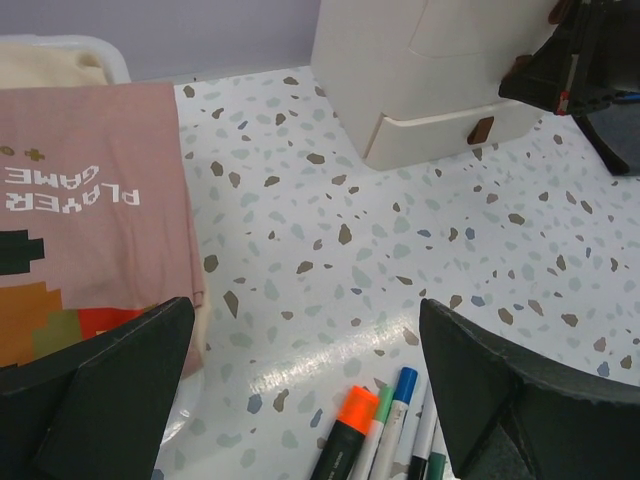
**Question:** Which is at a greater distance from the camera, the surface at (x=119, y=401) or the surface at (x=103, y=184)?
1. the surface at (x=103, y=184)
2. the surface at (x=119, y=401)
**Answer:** 1

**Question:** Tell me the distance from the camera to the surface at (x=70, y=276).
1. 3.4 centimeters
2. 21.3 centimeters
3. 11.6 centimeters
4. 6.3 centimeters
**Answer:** 2

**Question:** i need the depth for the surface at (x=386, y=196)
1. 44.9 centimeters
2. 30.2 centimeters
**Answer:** 1

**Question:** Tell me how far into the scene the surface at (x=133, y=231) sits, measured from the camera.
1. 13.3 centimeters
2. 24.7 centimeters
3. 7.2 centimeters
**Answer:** 2

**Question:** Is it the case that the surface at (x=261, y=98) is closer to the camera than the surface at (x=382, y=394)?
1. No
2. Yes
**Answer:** 1

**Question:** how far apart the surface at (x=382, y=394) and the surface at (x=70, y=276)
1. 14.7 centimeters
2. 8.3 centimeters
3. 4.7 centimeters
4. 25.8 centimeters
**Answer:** 4

